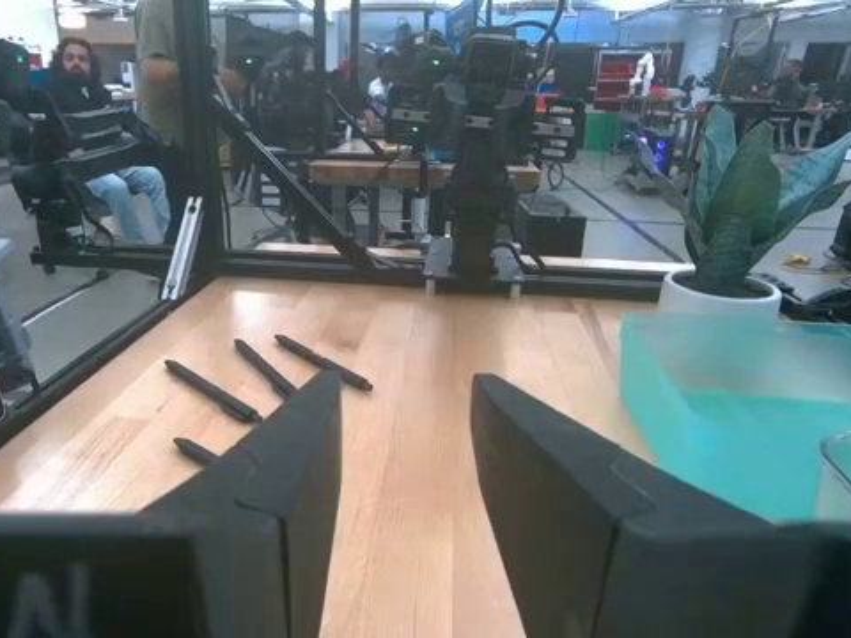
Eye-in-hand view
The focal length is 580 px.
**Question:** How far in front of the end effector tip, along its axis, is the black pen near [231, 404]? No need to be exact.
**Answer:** Around 31 cm.

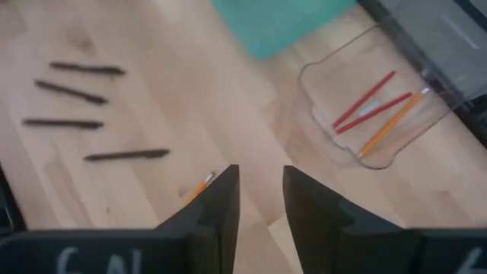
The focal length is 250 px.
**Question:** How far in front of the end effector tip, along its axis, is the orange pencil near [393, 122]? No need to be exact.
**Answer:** Around 31 cm.

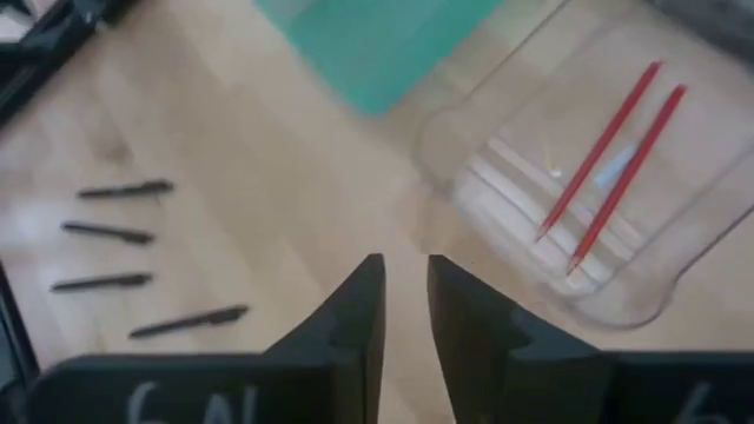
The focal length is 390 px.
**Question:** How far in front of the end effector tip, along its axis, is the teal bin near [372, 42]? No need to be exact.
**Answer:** Around 32 cm.

